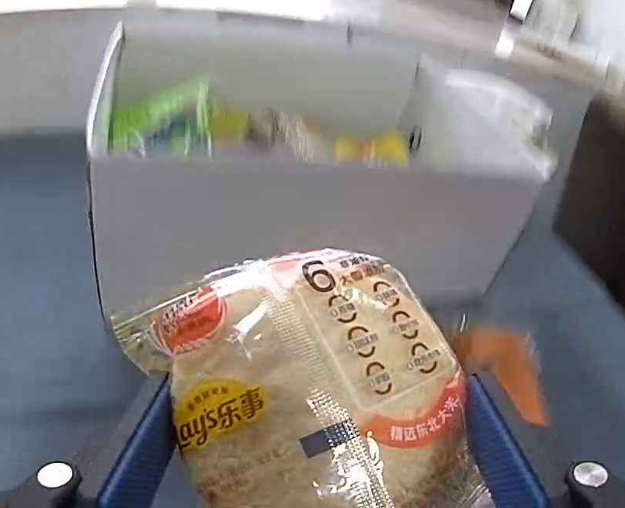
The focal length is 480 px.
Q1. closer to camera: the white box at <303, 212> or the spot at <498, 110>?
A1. The closer one is the white box at <303, 212>.

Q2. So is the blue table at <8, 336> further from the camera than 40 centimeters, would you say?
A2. no

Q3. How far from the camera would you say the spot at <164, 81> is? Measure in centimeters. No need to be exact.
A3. It's about 38 centimeters away.

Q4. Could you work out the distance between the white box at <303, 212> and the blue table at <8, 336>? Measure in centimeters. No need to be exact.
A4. I'd say 20 centimeters.

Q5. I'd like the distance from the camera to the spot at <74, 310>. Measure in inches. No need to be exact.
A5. Its depth is about 11 inches.

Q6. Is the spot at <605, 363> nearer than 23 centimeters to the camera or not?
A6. no

